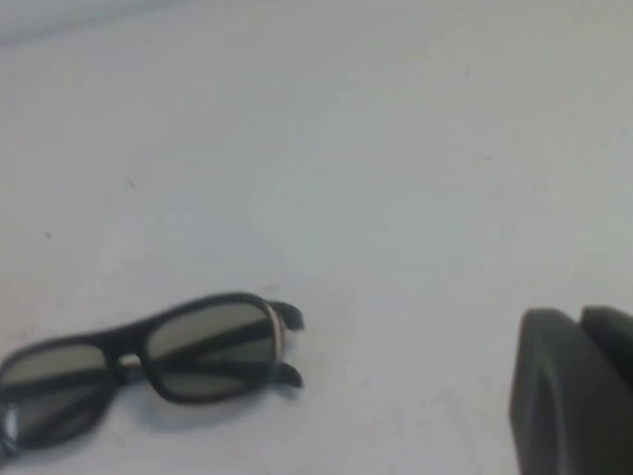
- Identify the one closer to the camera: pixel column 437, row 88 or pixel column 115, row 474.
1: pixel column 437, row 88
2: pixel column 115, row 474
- 2
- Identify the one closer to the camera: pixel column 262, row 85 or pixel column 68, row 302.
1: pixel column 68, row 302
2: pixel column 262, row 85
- 1
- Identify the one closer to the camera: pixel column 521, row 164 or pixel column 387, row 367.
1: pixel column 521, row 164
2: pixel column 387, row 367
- 2
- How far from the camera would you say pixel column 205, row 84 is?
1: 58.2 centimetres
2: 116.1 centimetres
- 1
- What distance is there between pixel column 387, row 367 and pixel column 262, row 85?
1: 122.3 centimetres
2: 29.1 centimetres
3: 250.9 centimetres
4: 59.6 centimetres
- 2
